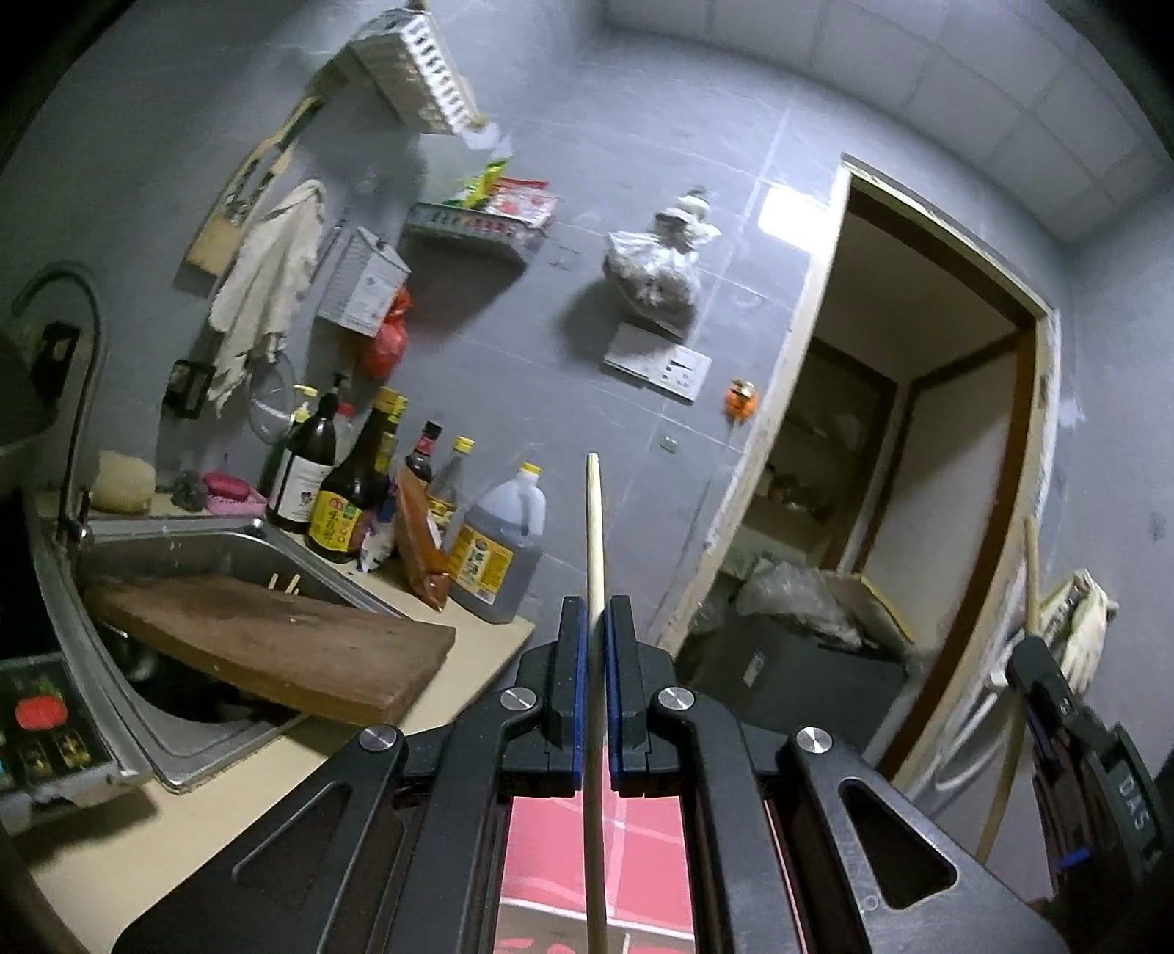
Which horizontal direction does the wooden cutting board at (328, 660) take toward the doorway in this image, right or left? right
If the wall socket plate at (674, 369) stays put, which way does the wooden cutting board at (328, 660) go to reach it, right or left? right
versus the wall socket plate at (674, 369), is the wooden cutting board at (328, 660) farther or closer in camera depth? closer
Picture-wise, is the doorway up or down from the wooden cutting board at (328, 660)? up
From the camera's viewpoint, does the wooden cutting board at (328, 660) sit closer or farther than the doorway? closer
With respect to the image's vertical axis, is the wooden cutting board at (328, 660) displaced down or up from the wall socket plate at (674, 369)? down
